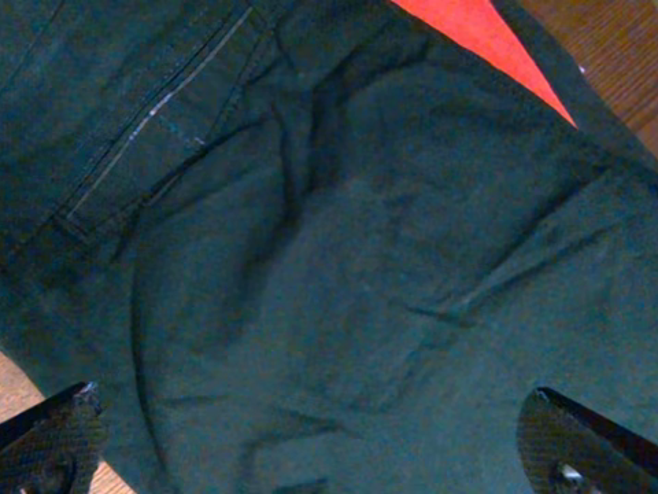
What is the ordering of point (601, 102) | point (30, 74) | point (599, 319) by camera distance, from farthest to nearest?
point (601, 102), point (599, 319), point (30, 74)

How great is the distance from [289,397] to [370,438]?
48 millimetres

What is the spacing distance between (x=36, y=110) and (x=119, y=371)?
125 mm

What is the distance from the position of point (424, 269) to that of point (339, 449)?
98mm

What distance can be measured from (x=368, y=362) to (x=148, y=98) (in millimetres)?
163

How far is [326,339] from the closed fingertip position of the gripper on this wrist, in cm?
11.9

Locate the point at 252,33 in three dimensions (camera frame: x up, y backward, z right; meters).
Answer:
(0.103, -0.212, -0.037)

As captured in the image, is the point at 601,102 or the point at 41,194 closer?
the point at 41,194

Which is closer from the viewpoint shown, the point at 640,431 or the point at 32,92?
the point at 32,92

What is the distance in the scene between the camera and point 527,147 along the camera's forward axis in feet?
0.807

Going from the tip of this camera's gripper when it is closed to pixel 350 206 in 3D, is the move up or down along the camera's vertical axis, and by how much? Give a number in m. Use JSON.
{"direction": "up", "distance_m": 0.054}

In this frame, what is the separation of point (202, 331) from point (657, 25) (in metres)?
0.376

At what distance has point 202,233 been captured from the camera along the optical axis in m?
0.203

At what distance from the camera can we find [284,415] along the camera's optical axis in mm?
210

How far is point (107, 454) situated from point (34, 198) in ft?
0.397

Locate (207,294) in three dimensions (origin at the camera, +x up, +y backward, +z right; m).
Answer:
(-0.022, -0.202, -0.056)

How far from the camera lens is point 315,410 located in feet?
0.701

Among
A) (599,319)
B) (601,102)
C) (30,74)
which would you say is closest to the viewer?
(30,74)

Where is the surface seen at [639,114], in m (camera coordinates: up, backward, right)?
(0.092, -0.316, 0.216)

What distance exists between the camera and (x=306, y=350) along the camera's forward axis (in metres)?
0.211

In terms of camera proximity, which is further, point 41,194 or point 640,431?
point 640,431

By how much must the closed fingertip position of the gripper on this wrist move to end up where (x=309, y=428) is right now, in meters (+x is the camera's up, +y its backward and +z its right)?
(-0.053, -0.119, -0.006)

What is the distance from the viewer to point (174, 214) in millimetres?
203

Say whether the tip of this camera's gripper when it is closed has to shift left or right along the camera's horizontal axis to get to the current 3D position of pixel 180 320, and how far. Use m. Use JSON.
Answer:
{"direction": "left", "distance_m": 0.064}

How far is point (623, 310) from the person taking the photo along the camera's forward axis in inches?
10.47

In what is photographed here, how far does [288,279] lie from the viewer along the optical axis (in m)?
0.208

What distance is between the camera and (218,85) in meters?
0.208
